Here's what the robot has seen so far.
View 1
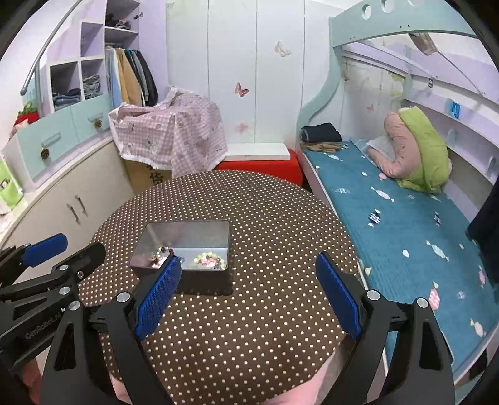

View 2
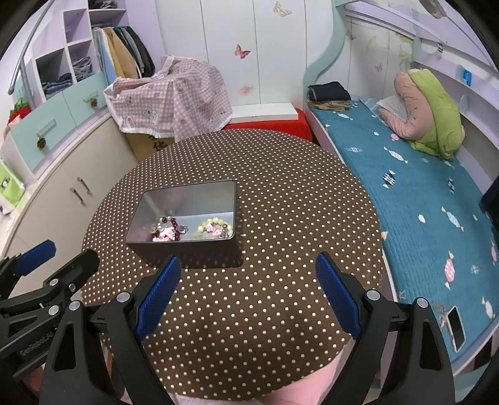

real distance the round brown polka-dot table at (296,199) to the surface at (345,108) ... 1401 mm
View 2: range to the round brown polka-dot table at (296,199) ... 309 mm
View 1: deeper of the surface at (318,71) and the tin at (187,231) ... The surface at (318,71)
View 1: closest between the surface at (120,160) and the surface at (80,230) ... The surface at (80,230)
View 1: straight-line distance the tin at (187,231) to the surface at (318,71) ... 1688 mm
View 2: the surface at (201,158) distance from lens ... 424 mm
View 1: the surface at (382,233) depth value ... 711 mm
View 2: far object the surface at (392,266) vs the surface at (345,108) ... The surface at (345,108)
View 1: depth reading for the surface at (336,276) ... 86 mm
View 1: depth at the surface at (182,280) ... 236 mm
